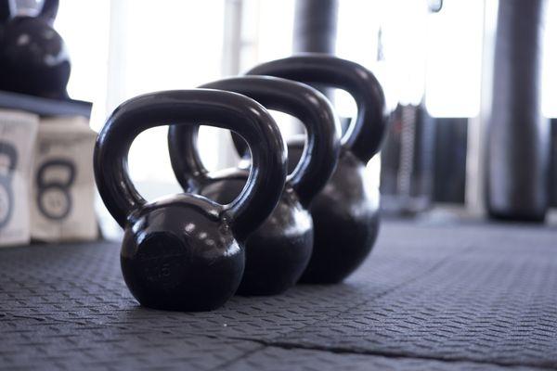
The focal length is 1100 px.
Taking depth into account, what's the distance between the kettlebell handle at (192,115) and the black kettlebell at (348,180)?
(a) 75 centimeters
(b) 44 centimeters
(c) 26 centimeters
=> c
Can you tell me which is farther away, the black kettlebell at (348,180) or the kettlebell handle at (192,115)?
(a) the kettlebell handle
(b) the black kettlebell
=> b
Not the length, the width: how wide is the kettlebell handle at (192,115)?
(a) 28 centimeters
(b) 47 centimeters
(c) 17 centimeters
=> c
